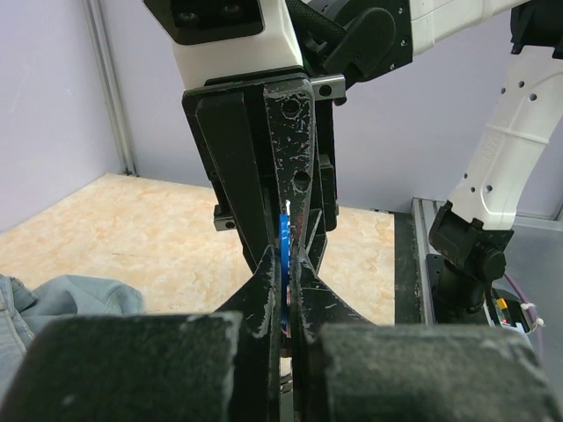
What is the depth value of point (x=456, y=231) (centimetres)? 42.5
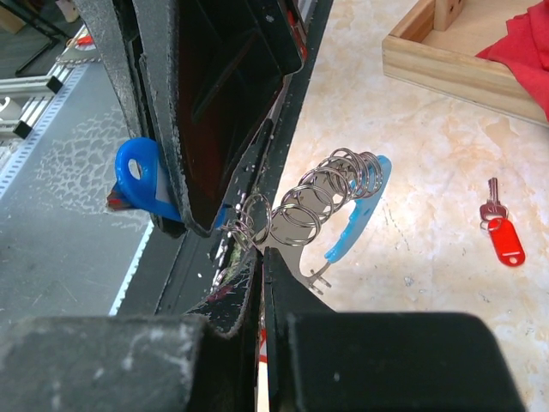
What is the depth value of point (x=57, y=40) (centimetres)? 266.6
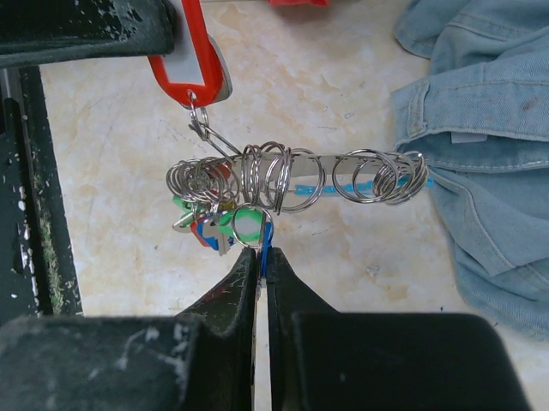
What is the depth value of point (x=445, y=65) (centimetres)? 31.3
